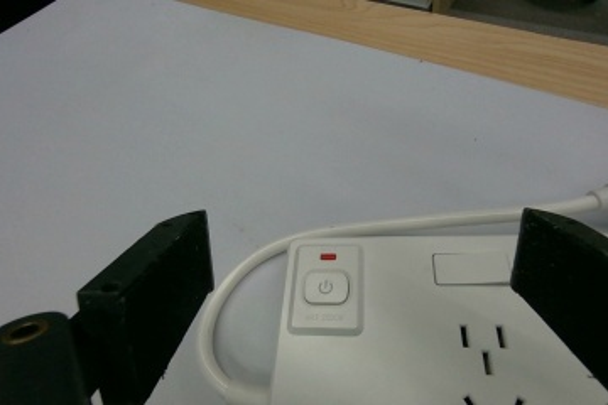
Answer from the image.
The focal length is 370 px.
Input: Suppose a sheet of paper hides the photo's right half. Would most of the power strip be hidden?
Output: yes
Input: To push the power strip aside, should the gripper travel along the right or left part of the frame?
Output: right
